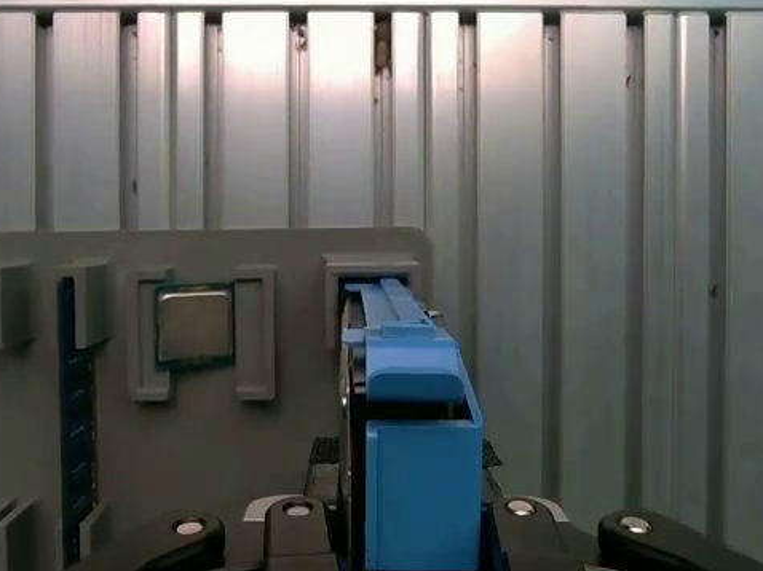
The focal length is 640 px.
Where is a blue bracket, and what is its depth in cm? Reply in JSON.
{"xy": [425, 463], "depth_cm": 11.1}
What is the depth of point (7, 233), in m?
0.290
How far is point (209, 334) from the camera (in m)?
0.282
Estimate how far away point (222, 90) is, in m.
0.300
